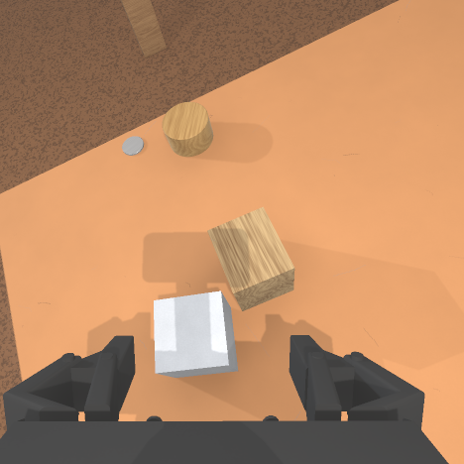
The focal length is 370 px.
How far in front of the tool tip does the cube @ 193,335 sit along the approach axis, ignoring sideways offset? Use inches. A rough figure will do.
2 inches.
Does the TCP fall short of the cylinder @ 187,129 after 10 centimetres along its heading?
Yep.
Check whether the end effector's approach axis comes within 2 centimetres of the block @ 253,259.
Nope.
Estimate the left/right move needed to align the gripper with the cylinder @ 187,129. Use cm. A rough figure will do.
2 centimetres left.
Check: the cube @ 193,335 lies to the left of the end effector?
Yep.
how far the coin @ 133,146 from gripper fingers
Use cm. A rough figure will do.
23 centimetres.
